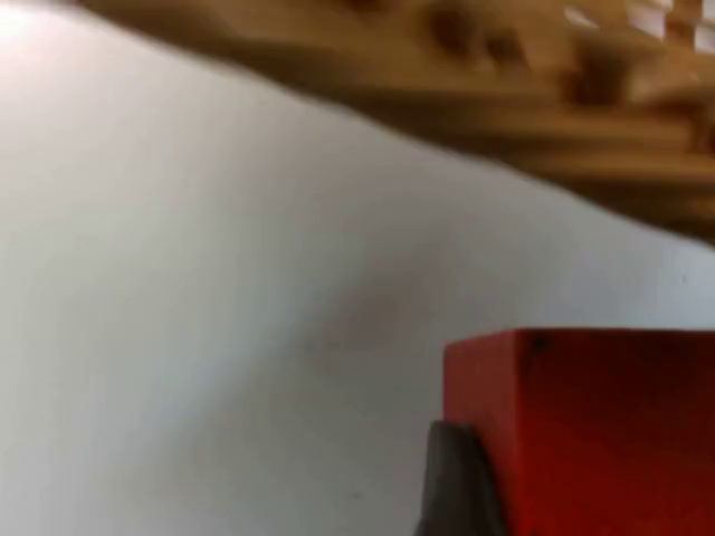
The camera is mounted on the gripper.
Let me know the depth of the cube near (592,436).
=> Approximately 9.0 centimeters.
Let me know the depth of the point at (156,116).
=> Approximately 22.0 centimeters.
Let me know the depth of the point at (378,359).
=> Approximately 21.1 centimeters.
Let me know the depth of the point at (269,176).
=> Approximately 22.0 centimeters.
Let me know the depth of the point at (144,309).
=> Approximately 20.6 centimeters.
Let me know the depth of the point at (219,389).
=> Approximately 20.4 centimeters.
